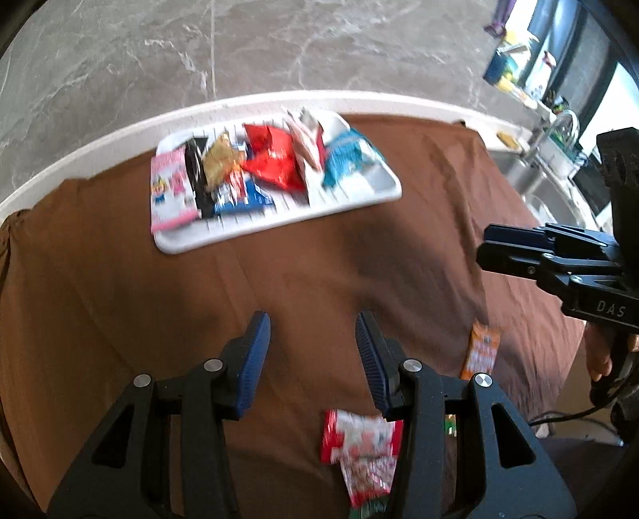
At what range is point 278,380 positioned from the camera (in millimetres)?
187

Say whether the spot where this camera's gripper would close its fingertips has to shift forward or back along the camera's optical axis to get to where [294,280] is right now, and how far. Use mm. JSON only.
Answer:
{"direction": "forward", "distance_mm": 112}

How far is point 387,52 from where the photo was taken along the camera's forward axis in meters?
0.331

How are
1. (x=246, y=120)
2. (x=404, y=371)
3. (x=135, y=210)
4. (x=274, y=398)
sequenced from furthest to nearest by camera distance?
(x=246, y=120) > (x=135, y=210) > (x=274, y=398) > (x=404, y=371)

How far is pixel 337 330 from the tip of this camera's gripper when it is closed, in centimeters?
9.6

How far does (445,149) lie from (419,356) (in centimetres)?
45.0

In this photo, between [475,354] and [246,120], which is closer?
[475,354]

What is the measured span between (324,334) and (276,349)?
0.146 feet

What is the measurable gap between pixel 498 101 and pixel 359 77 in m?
0.587

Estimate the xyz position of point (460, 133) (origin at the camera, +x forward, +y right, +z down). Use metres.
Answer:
(0.522, 0.394, -0.335)

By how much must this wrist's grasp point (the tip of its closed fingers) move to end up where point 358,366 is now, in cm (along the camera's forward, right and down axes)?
(7.2, 4.0, 6.0)

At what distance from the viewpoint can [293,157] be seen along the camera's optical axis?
0.292 meters

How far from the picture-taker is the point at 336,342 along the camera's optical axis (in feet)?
0.697

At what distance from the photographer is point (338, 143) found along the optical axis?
310 millimetres

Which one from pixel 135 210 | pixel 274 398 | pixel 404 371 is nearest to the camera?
pixel 404 371

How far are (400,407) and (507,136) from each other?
1146mm

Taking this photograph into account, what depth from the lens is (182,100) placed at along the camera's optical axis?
0.285 meters

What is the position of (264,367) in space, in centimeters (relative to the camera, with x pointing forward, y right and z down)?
(19.2, -4.1, 9.0)

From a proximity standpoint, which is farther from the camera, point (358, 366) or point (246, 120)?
point (246, 120)

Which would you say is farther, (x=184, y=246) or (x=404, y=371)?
(x=184, y=246)

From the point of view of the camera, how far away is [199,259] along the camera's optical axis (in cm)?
23.7

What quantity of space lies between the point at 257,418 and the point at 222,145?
0.292m

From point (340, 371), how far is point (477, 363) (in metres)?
0.162

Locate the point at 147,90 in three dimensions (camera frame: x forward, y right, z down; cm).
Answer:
(23.4, -23.7, -24.2)

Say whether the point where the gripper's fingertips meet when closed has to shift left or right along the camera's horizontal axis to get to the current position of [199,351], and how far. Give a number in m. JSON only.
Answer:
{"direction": "left", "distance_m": 0.096}

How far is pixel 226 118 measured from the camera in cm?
33.8

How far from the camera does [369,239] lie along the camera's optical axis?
0.938 feet
